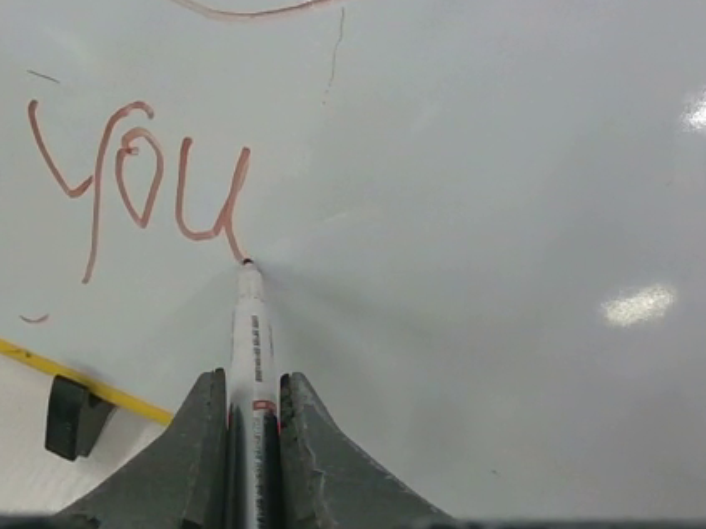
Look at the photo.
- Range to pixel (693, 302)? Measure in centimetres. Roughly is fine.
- 20 centimetres.
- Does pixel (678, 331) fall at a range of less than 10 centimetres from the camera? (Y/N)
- N.
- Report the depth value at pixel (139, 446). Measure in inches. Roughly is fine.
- 11 inches.
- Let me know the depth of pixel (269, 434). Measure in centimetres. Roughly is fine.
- 12 centimetres.
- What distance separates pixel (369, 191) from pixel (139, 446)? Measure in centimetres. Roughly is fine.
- 14 centimetres.
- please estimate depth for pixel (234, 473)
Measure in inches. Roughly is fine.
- 4 inches.
